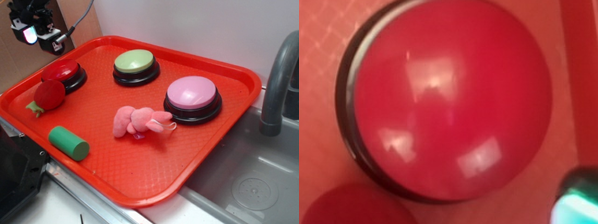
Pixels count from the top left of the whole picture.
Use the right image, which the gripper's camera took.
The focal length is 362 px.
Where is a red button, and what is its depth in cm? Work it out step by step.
Location: (449, 94)
Endpoints: (345, 97), (551, 97)
Span in pixels = 551 - 345 = 206 px
True span ≈ 7.3 cm
Depth = focal length * true span / span in pixels = 362 * 7.3 / 206 = 12.8 cm
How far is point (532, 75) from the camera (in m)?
0.125
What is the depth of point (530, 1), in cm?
16.3
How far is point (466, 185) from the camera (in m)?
0.123
